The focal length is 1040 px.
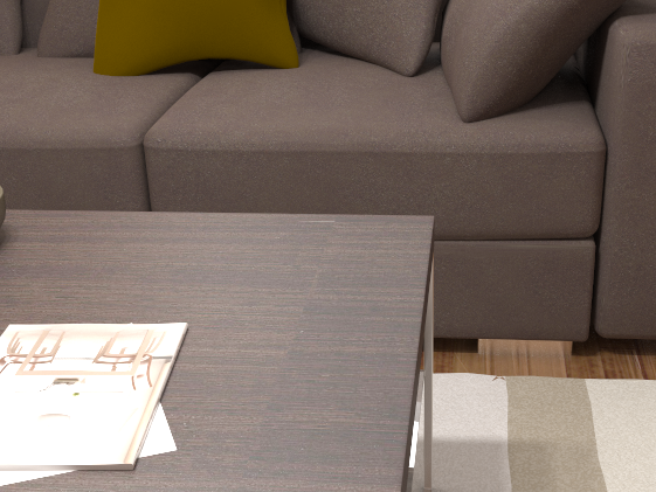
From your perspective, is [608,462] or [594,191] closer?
[608,462]

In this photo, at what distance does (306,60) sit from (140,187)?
28.4 inches

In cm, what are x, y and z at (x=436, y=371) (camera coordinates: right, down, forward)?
(25, 29, 239)

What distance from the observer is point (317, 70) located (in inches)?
107

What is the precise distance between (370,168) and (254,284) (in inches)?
32.8

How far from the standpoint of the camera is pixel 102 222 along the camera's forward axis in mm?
1769

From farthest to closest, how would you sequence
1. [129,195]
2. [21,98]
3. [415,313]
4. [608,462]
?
[21,98]
[129,195]
[608,462]
[415,313]

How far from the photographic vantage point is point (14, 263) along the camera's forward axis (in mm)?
1614

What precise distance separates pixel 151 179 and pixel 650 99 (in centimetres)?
110

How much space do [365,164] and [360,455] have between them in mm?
1263

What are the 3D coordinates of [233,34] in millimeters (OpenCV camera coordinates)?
(-247, -551, 2759)

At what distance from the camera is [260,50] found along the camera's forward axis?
2.77 metres

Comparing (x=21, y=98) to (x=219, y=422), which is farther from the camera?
(x=21, y=98)

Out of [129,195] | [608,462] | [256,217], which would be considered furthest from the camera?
[129,195]

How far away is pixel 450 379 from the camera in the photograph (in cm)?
234

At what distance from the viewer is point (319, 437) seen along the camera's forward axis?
112cm

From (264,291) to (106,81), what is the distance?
55.4 inches

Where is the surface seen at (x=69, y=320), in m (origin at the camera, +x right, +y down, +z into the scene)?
(-0.35, 0.10, 1.42)

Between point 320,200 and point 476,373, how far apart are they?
535 millimetres

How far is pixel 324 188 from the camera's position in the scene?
2.31m

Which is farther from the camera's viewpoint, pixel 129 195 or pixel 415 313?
pixel 129 195

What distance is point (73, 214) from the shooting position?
5.94 feet

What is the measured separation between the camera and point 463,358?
8.02 feet
